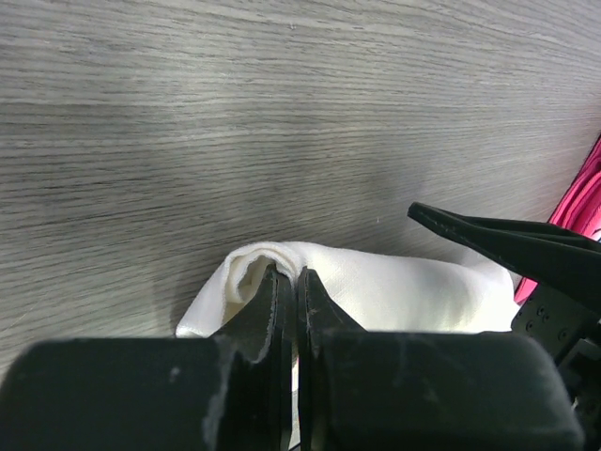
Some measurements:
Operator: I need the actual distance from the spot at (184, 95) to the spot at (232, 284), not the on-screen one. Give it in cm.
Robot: 6.8 cm
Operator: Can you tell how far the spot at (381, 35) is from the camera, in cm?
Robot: 14.7 cm
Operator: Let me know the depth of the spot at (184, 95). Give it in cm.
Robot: 10.9 cm
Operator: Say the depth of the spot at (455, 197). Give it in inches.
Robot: 9.9 in
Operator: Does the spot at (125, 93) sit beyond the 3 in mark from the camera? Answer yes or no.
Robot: yes
